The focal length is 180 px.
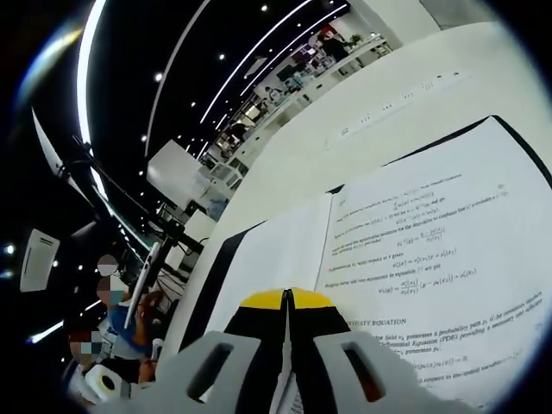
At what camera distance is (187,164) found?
161.92 inches

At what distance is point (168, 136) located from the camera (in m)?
3.90

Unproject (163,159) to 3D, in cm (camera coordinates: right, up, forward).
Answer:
(-304.0, 133.3, 376.5)

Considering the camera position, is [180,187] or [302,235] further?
[180,187]

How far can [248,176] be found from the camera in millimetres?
662

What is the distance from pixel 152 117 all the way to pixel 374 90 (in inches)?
151.77

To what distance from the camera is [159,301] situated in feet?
3.96

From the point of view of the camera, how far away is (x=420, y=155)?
11.0cm

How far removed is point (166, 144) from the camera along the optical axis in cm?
393.2

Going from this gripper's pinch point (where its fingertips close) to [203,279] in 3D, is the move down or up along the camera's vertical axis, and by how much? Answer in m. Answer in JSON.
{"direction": "down", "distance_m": 0.085}

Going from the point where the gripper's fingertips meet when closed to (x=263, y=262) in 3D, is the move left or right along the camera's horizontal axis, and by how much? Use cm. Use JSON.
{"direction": "left", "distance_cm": 2.6}

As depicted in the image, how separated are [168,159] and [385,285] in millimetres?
4985

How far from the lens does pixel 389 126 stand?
0.590 ft

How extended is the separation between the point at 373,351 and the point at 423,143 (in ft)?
0.55

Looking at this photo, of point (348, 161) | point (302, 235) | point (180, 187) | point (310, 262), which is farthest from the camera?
point (180, 187)

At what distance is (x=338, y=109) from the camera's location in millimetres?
378

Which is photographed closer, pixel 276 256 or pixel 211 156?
pixel 276 256

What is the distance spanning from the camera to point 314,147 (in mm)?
328

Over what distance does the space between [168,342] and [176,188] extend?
4.36m

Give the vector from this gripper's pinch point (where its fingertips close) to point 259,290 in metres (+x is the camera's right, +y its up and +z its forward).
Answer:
(-0.028, -0.017, 0.045)

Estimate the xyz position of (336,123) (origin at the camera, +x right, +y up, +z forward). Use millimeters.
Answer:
(106, 175, 322)

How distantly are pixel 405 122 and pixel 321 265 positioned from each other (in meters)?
0.19

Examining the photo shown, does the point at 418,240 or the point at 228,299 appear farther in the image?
the point at 228,299

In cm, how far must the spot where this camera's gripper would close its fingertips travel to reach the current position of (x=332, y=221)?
7.0

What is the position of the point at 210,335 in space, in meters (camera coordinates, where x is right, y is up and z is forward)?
(-0.028, -0.048, 0.055)

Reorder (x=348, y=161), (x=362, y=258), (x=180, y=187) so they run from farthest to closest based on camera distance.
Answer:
1. (x=180, y=187)
2. (x=348, y=161)
3. (x=362, y=258)

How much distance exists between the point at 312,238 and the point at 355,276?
0.202ft
